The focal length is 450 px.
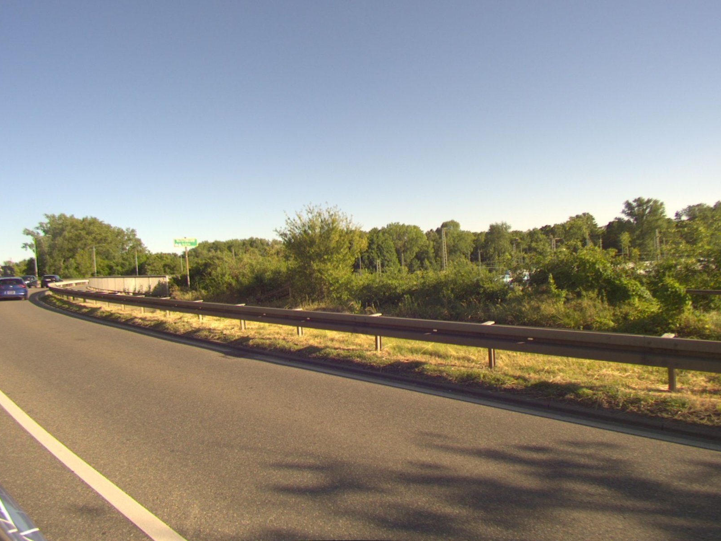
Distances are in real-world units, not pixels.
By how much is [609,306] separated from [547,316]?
113 centimetres

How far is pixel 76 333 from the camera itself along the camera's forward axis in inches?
457

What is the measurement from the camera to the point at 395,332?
6660 mm

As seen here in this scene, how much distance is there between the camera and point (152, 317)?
1347 centimetres

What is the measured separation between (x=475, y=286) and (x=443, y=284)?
112 cm

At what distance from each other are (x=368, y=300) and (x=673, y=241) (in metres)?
7.36

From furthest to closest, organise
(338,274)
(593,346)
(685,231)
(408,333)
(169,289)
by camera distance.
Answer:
(169,289), (338,274), (685,231), (408,333), (593,346)

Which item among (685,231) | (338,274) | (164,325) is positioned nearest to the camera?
(685,231)

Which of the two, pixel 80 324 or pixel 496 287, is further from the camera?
pixel 80 324

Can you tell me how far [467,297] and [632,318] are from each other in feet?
12.0

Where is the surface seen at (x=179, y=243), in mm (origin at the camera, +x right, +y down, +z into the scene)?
(-7626, -1086, 18668)

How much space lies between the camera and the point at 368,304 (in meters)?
12.7

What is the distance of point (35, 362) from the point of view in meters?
7.82

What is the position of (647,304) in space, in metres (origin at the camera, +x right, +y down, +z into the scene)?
(5.38, 0.63, 8.58)

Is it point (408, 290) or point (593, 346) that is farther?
point (408, 290)

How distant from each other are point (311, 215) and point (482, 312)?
613 centimetres

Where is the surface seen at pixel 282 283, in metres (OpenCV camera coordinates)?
(-2.90, 0.48, 16.64)

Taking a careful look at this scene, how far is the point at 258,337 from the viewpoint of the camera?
9.23m

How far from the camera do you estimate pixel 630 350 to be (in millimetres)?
4778

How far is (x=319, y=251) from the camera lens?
13750 mm

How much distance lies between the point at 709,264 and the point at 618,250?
1.77 meters

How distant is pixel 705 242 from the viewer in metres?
9.46

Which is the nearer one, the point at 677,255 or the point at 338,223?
the point at 677,255
